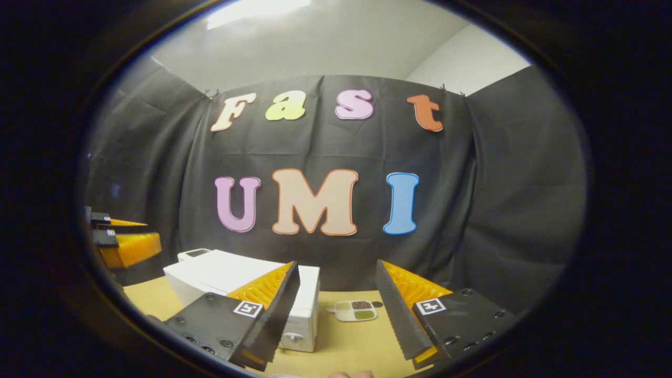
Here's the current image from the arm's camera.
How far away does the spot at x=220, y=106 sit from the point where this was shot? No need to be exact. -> Looking through the camera, the spot at x=220, y=106 is about 73 centimetres away.
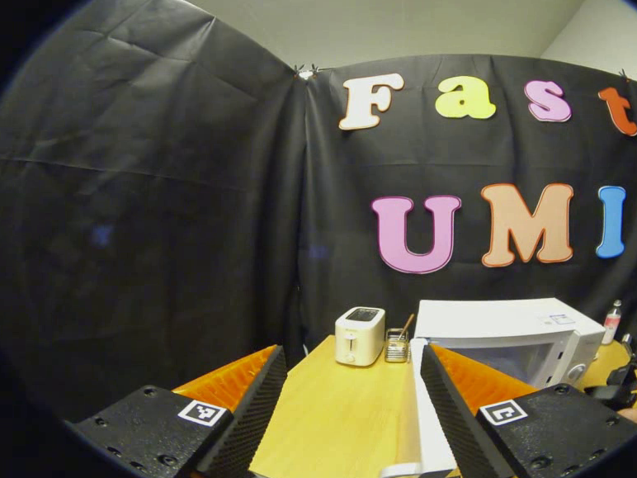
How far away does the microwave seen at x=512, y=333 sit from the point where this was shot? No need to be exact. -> Looking through the camera, the microwave seen at x=512, y=333 is about 36 centimetres away.
